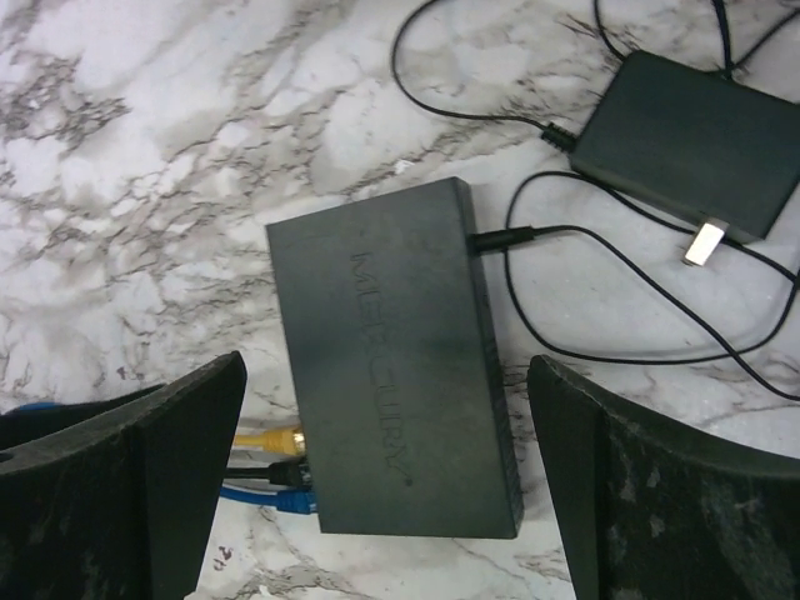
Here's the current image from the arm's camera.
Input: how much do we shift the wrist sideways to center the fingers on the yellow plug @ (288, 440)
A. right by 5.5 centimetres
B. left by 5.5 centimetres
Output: B. left by 5.5 centimetres
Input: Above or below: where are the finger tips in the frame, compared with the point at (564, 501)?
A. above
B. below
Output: A. above
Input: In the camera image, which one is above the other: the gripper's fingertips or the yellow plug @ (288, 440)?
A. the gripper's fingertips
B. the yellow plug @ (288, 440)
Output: A. the gripper's fingertips
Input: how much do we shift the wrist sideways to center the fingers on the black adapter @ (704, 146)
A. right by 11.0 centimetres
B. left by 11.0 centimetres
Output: A. right by 11.0 centimetres
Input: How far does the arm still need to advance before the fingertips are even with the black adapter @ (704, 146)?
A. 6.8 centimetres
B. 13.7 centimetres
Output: A. 6.8 centimetres
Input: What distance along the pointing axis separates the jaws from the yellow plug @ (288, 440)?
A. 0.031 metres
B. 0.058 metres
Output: A. 0.031 metres
